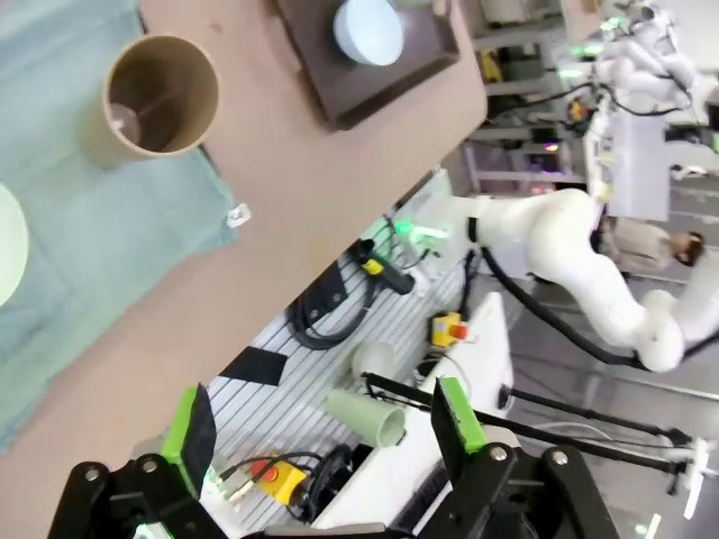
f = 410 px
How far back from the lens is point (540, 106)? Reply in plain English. Measured from the camera, point (540, 106) is 2013 millimetres away.
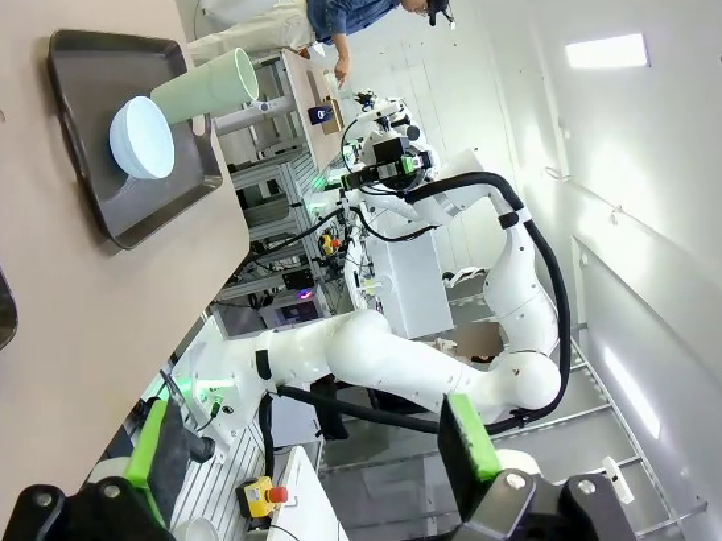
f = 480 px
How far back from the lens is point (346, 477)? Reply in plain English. Measured from the camera, point (346, 477) is 3581 millimetres away.
